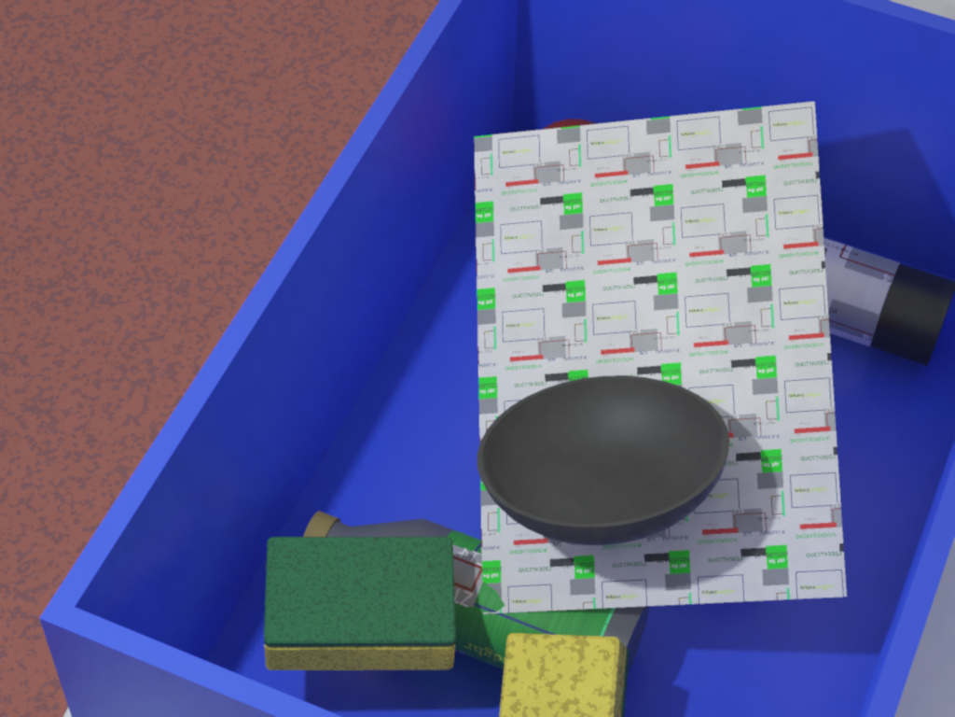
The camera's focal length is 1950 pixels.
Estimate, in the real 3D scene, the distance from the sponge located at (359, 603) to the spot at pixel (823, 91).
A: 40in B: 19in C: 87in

B

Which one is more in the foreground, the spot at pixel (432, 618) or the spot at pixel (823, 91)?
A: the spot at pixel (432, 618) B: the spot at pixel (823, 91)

A

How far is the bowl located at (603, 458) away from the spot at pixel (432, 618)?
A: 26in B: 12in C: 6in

C

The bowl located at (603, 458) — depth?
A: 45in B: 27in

A

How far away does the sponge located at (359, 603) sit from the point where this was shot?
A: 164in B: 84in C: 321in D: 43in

D

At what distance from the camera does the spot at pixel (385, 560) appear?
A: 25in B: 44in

B

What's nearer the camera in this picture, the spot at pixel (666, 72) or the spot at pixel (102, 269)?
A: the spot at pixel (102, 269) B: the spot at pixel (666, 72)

B

